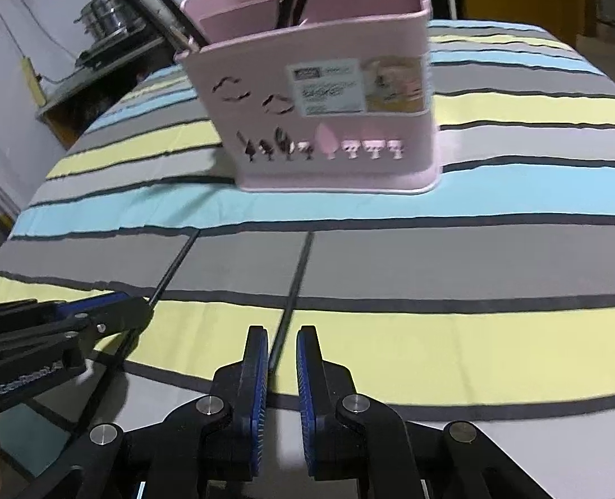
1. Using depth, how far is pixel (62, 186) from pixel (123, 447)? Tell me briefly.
About 40.6 cm apart.
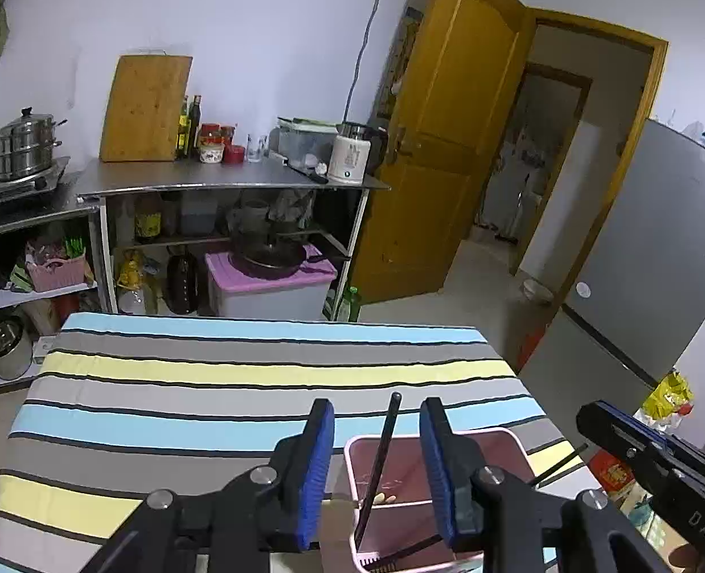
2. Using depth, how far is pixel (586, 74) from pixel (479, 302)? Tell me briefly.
About 224.9 cm apart.
